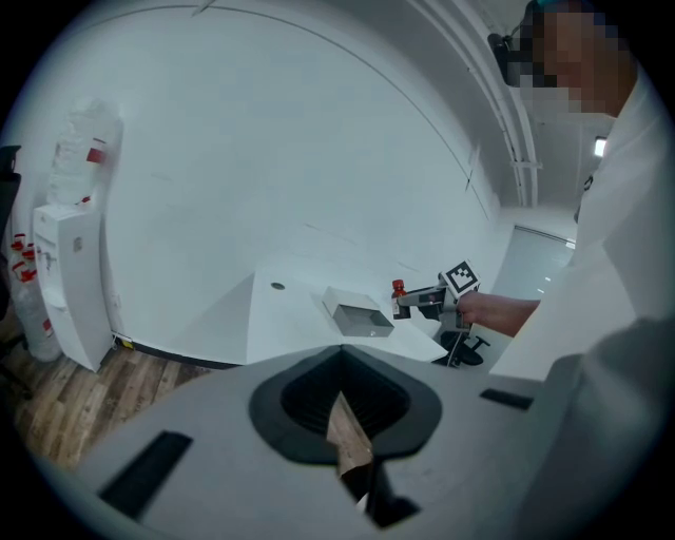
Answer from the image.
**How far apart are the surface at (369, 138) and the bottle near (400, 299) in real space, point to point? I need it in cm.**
84.0 centimetres

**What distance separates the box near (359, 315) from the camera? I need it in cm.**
69.6 centimetres

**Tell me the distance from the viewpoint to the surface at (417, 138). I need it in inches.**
31.6 inches

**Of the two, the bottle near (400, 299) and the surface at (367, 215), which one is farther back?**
The surface at (367, 215)

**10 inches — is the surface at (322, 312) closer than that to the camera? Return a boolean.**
False

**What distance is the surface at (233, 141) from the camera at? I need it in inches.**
18.8 inches

